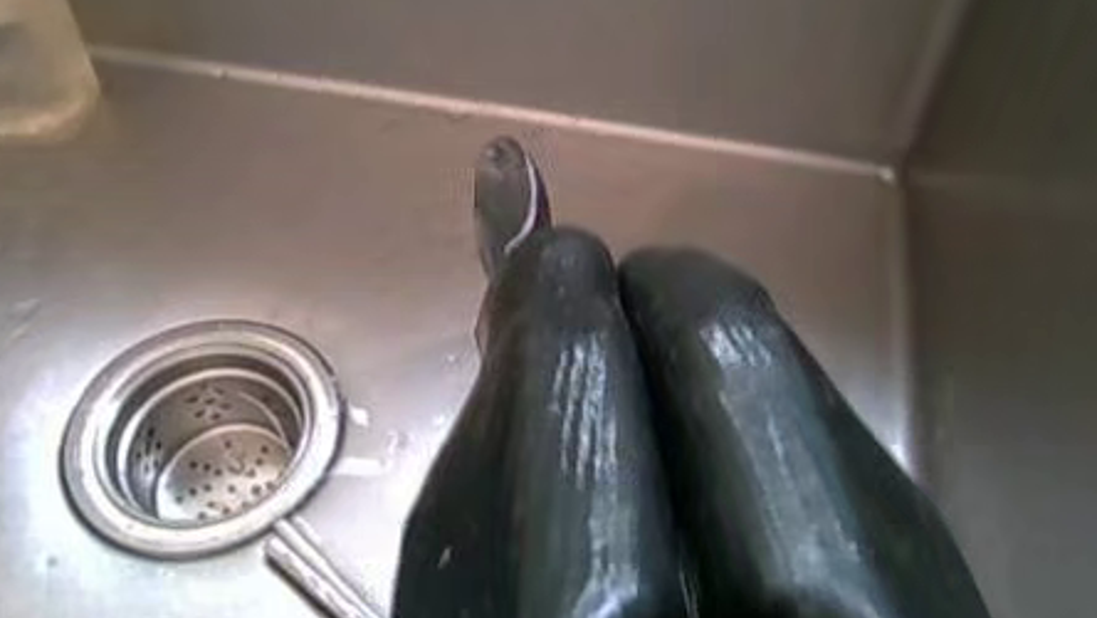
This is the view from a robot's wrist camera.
Operator: How wide do my fingers need to spread to hold the drain at pixel x=201, y=433?
Robot: 103 millimeters.
